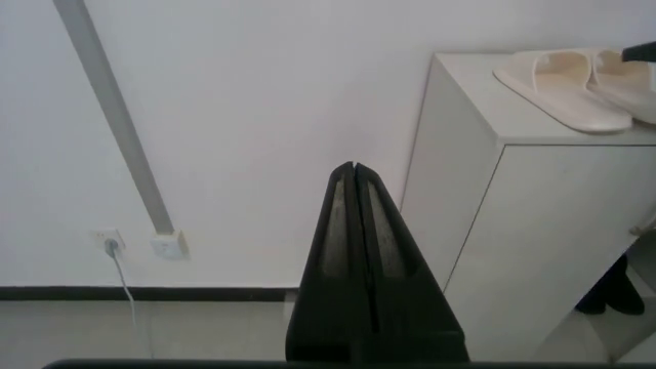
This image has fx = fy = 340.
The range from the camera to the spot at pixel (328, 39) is 20.6 in.
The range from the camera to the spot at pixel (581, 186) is 14.7 in.
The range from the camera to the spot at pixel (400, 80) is 22.2 in.
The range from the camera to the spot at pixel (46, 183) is 26.2 in.
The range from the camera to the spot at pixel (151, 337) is 33.8 in.
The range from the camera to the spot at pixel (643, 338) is 25.9 in.
